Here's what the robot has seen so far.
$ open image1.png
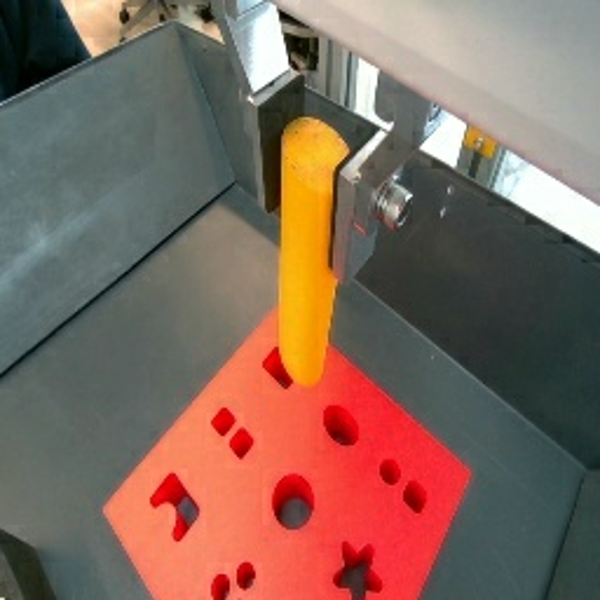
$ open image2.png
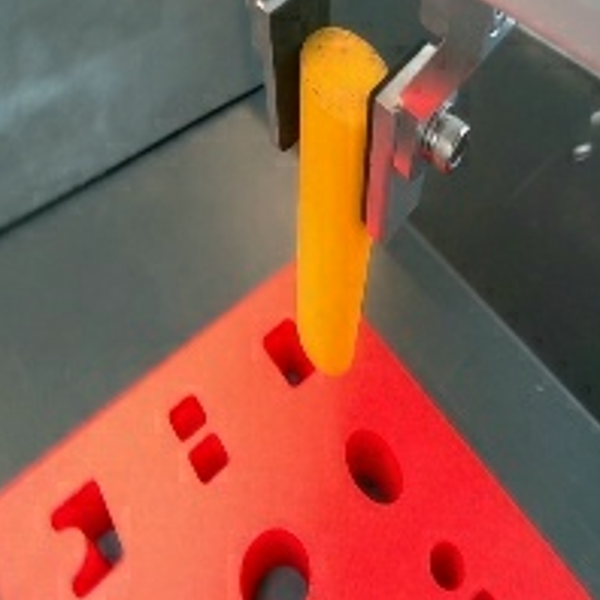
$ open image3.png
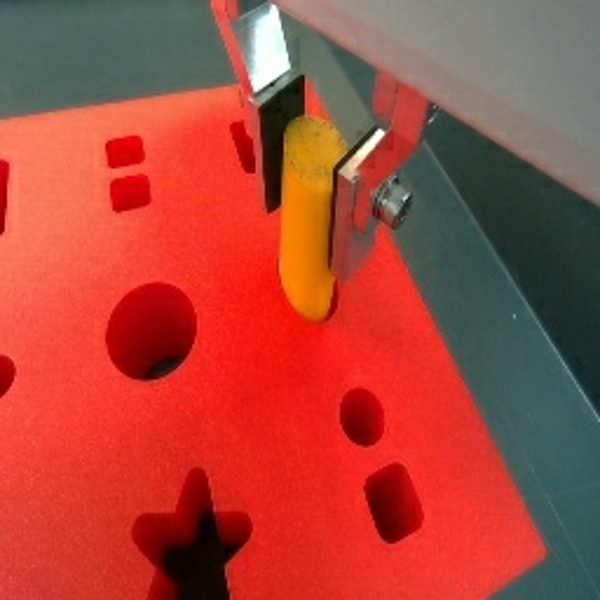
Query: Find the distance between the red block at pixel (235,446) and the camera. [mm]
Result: 132 millimetres.
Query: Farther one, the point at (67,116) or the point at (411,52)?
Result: The point at (67,116).
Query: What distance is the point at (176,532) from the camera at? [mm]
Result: 129 millimetres.
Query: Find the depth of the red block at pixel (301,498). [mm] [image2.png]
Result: 263 millimetres.
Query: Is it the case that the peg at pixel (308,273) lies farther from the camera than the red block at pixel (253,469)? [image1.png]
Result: No.
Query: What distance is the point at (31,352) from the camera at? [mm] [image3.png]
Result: 138 millimetres.
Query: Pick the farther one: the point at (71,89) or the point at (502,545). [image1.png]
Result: The point at (71,89).
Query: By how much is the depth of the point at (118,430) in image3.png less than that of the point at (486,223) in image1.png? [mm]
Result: 231 millimetres.
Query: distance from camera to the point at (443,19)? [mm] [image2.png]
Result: 105 millimetres.
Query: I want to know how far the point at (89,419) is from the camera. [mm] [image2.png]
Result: 347 millimetres.
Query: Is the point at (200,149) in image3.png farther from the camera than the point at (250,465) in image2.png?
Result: No.
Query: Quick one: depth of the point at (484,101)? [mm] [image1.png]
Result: 64 millimetres.
